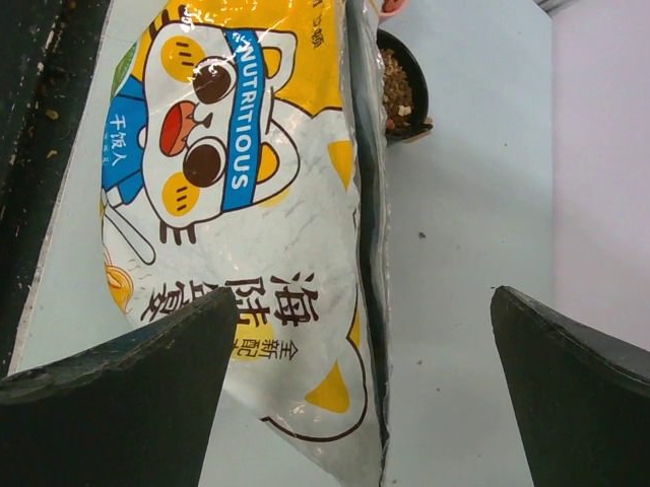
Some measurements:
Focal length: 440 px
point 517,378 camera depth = 5 inches
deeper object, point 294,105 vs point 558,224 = point 558,224
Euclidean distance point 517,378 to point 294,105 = 6 inches
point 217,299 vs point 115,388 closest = point 115,388
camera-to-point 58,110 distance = 14 inches
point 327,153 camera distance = 8 inches
